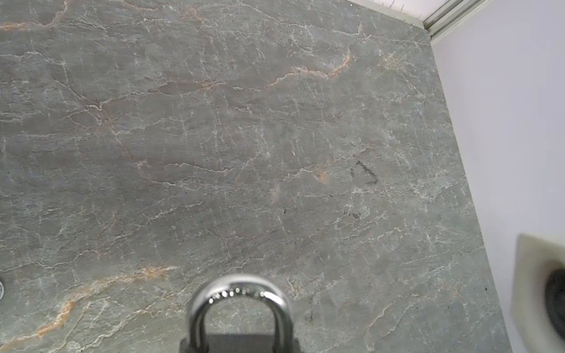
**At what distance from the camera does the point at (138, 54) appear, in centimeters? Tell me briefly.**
The distance between the lens and the point at (138, 54) is 35.9 cm.

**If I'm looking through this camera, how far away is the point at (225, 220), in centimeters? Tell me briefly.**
The point at (225, 220) has a depth from the camera of 35.5 cm.

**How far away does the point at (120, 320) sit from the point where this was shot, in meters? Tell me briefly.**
The camera sees the point at (120, 320) at a depth of 0.272 m.

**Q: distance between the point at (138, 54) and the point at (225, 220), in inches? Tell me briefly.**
The Euclidean distance from the point at (138, 54) to the point at (225, 220) measures 7.8 in.

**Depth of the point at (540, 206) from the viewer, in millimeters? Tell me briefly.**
From the viewpoint of this photo, the point at (540, 206) is 560 mm away.

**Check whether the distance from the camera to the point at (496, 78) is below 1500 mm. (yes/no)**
yes

